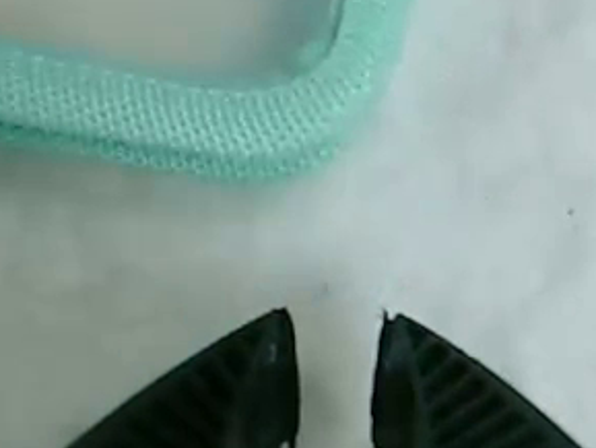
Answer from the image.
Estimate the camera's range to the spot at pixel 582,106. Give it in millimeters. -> About 168 millimeters
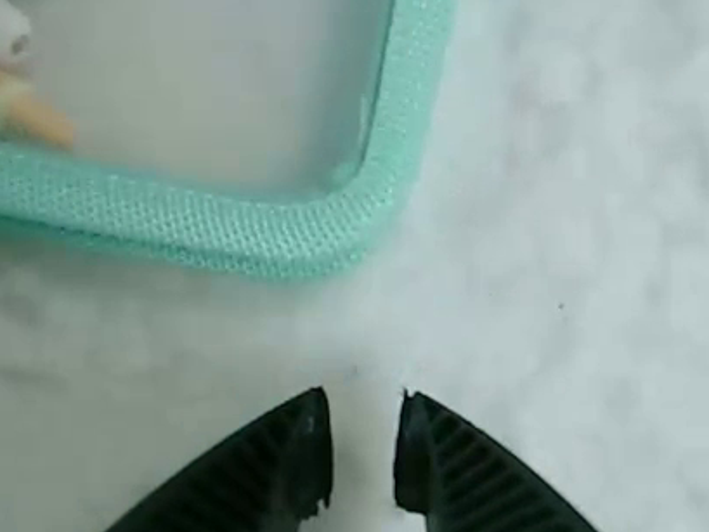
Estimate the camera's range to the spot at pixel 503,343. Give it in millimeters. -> About 164 millimeters
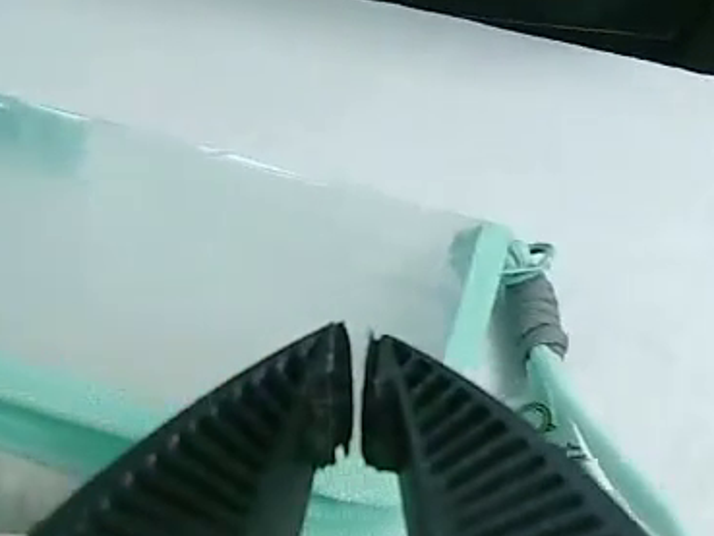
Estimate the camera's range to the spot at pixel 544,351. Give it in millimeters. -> About 264 millimeters
